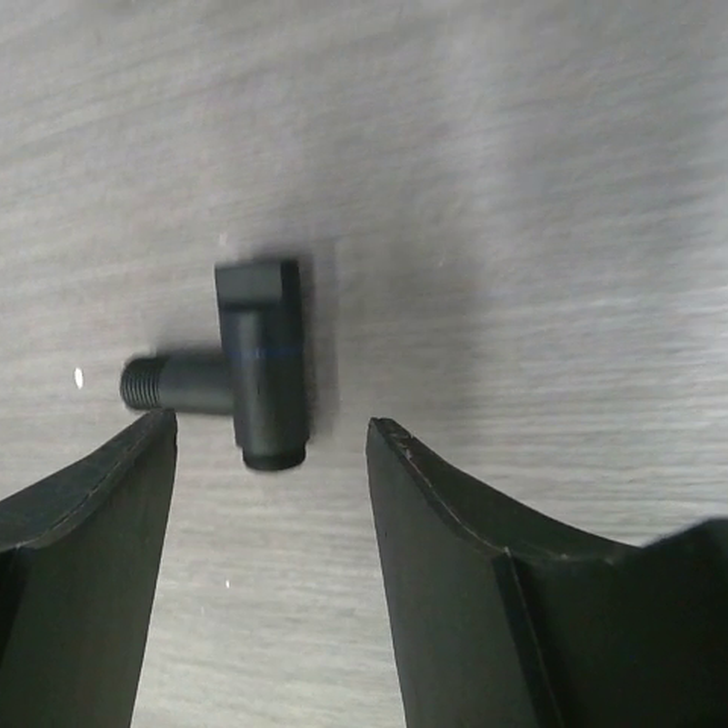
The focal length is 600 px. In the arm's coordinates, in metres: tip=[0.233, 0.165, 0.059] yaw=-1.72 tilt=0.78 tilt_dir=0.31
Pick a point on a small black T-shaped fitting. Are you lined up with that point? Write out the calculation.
Small black T-shaped fitting: pixel (252, 382)
Spot straight below the gripper: (309, 407)
Error right in the image: about -0.015 m
Error up in the image: about 0.008 m
Image right, in the arm's axes = (cos(yaw), sin(yaw)) = (cos(-1.72), sin(-1.72)) = (-0.149, -0.989)
Image up, in the arm's axes = (-sin(yaw), cos(yaw)) = (0.989, -0.149)
Move = error right * image right + error up * image up = -0.015 * (-0.149, -0.989) + 0.008 * (0.989, -0.149) = (0.010, 0.014) m
Target = tip + move = (0.233, 0.165) + (0.010, 0.014) = (0.243, 0.179) m
Distance to move = sqrt(0.010^2 + 0.014^2) = 0.017 m
Lined up (within 0.02 m)? 0.017 < 0.02, so yes
